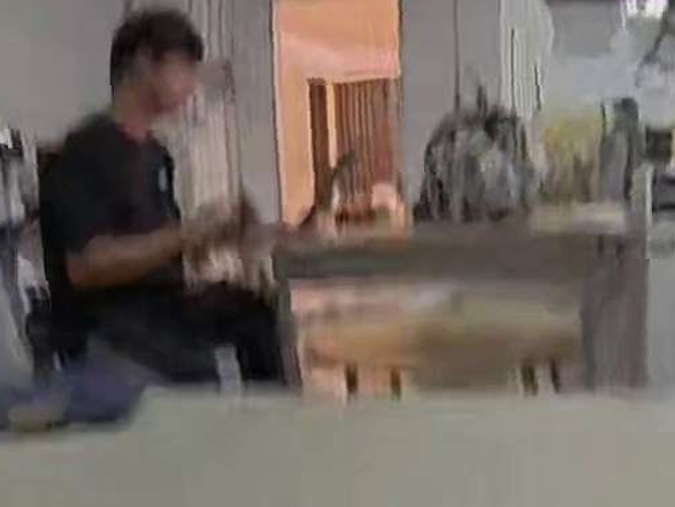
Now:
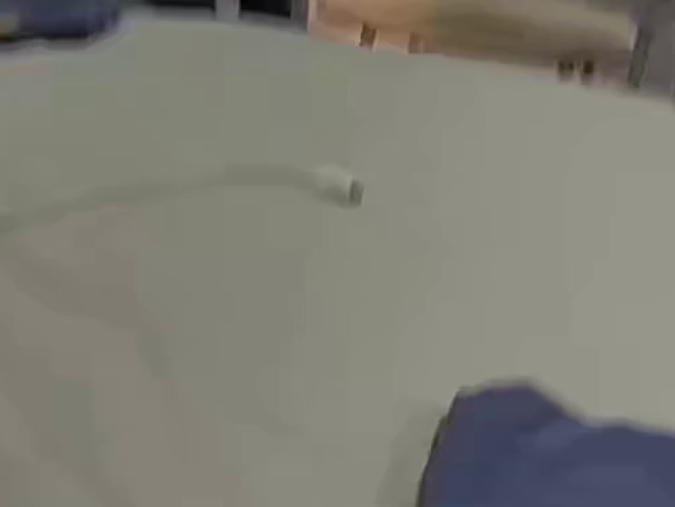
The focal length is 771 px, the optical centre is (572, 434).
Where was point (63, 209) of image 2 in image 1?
out of view
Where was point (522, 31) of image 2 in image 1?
[484, 344]
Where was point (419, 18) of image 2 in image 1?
[395, 347]
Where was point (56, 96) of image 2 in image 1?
[104, 473]
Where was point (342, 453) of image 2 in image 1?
out of view
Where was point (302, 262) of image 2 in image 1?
out of view
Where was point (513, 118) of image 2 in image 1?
[460, 442]
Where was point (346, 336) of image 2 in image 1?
out of view
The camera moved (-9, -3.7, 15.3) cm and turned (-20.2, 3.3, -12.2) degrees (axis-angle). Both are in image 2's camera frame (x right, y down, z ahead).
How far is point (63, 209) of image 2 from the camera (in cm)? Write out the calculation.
In image 1: out of view, so can't triangulate
Estimated depth ≈ 40.9 cm
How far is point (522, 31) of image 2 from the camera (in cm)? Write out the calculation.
In image 1: (484, 344)
Lens distortion: too large to triangulate
Estimated depth ≈ 147.7 cm
